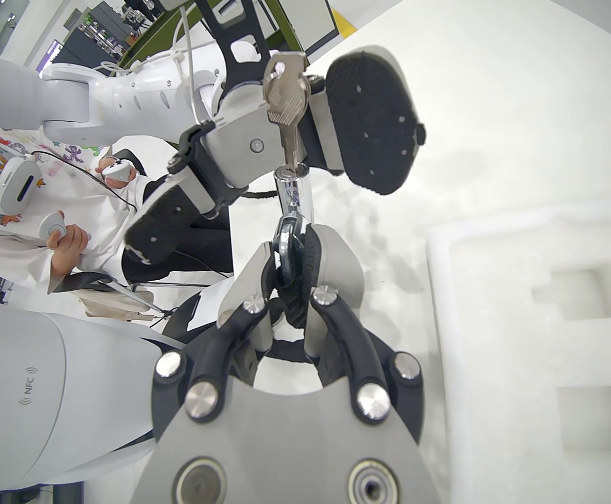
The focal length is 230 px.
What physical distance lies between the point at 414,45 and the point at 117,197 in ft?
2.868

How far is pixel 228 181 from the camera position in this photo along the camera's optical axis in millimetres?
144

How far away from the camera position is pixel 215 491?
4.5 cm

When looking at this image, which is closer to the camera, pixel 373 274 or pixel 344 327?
pixel 344 327

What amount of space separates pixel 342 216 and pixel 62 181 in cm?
80.6

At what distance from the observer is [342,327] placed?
0.247ft

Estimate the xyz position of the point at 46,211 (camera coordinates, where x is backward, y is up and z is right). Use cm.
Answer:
(-60.4, 8.8, -68.1)

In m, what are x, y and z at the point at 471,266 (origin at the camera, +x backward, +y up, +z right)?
(-0.189, -0.021, 0.156)

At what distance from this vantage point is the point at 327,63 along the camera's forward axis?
0.446 m

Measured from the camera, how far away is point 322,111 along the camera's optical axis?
10.9cm

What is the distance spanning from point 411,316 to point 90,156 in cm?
96.9

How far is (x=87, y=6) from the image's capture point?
138.63 inches

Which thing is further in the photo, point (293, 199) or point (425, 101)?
point (425, 101)

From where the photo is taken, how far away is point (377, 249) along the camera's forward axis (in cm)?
27.6

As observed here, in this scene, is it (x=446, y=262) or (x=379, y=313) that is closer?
(x=446, y=262)

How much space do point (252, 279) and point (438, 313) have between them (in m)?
0.174

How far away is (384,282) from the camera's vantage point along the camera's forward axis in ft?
0.851

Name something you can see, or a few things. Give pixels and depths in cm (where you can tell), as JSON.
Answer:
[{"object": "silver key", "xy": [286, 102]}, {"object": "chrome lock cylinder", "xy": [293, 193], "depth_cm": 12.3}]
